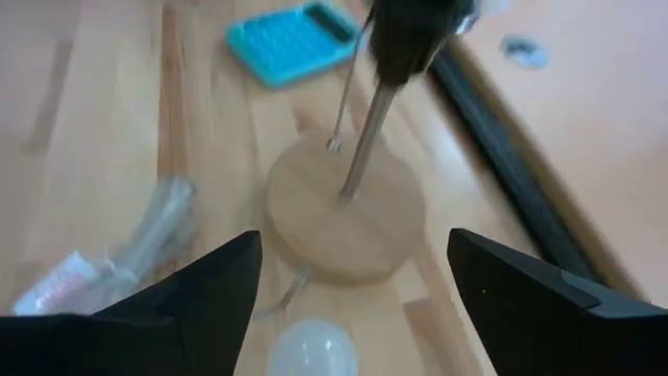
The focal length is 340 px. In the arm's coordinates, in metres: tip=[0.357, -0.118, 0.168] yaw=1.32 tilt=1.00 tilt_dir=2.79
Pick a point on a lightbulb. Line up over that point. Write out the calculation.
Lightbulb: pixel (311, 351)
Spot straight below the gripper: (310, 346)
Offset right in the picture ≈ 0.001 m
Offset up in the picture ≈ -0.003 m
Picture right, in the arm's axes = (cos(yaw), sin(yaw)) = (cos(1.32), sin(1.32)) = (0.248, 0.969)
Picture up, in the arm's axes = (-sin(yaw), cos(yaw)) = (-0.969, 0.248)
Move = offset right × picture right + offset up × picture up = 0.001 × (0.248, 0.969) + (-0.003) × (-0.969, 0.248) = (0.003, 0.000) m
Goal = tip + move = (0.357, -0.118) + (0.003, 0.000) = (0.360, -0.118) m
Distance to move = √(0.003² + 0.000²) = 0.003 m
Lined up to begin with (within 0.02 m)? 0.003 < 0.02, so yes
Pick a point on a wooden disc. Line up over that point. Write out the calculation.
Wooden disc: pixel (344, 221)
Spot straight below the gripper: (310, 346)
Offset right in the picture ≈ 0.024 m
Offset up in the picture ≈ 0.093 m
Picture right, in the arm's axes = (cos(yaw), sin(yaw)) = (cos(1.32), sin(1.32)) = (0.248, 0.969)
Picture up, in the arm's axes = (-sin(yaw), cos(yaw)) = (-0.969, 0.248)
Move = offset right × picture right + offset up × picture up = 0.024 × (0.248, 0.969) + 0.093 × (-0.969, 0.248) = (-0.084, 0.046) m
Goal = tip + move = (0.357, -0.118) + (-0.084, 0.046) = (0.273, -0.072) m
Distance to move = √((-0.084)² + 0.046²) = 0.096 m
Lined up to begin with (within 0.02 m)? 0.096 ≥ 0.02, so no
